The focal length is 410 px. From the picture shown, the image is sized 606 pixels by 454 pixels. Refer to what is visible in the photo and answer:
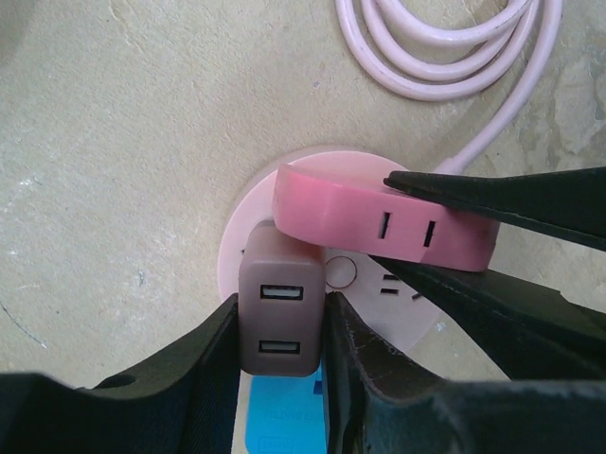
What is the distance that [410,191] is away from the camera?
0.113 m

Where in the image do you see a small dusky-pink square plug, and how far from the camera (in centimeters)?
[280, 294], 12.0 centimeters

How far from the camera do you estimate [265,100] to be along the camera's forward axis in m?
0.177

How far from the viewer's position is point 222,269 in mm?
170

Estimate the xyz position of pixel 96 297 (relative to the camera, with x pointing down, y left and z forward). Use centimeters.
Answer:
(3.2, 9.4, 18.6)

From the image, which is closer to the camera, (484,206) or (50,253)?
(484,206)

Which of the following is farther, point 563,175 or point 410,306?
point 410,306

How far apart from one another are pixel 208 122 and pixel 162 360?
117 millimetres

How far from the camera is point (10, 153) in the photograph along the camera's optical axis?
0.168m

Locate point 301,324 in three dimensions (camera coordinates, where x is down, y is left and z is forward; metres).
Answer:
(0.029, 0.000, 0.121)

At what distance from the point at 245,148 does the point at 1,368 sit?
151mm

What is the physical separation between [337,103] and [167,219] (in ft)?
0.302

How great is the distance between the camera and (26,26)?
0.159 meters

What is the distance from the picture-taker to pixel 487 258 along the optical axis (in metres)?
0.114

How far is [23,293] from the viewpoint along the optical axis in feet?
0.593

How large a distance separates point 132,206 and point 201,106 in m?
0.053

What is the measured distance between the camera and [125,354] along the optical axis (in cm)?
19.4

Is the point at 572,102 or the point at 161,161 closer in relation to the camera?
the point at 161,161

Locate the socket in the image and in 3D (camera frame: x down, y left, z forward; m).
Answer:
(240, 220), at (-0.002, 0.025, 0.164)
